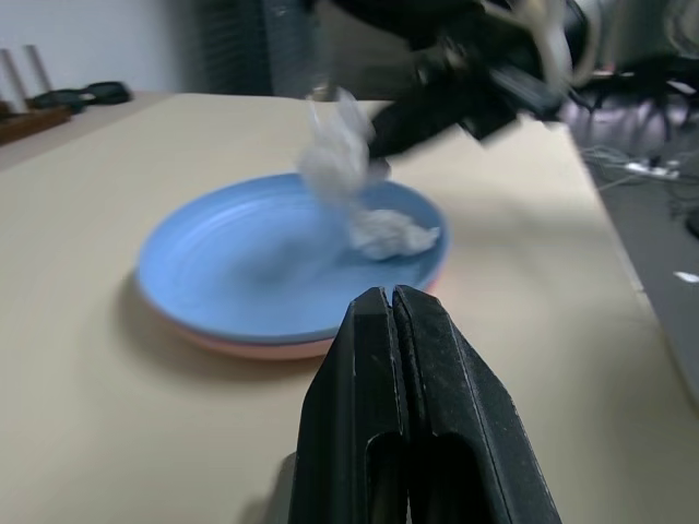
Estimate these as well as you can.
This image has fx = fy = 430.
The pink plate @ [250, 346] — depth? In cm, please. 19.5 centimeters
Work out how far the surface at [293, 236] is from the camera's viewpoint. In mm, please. 311 millimeters
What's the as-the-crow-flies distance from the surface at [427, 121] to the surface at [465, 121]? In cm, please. 2.4 centimeters
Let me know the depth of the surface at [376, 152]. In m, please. 0.233 meters
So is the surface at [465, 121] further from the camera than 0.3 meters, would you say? no
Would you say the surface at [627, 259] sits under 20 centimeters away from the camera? no
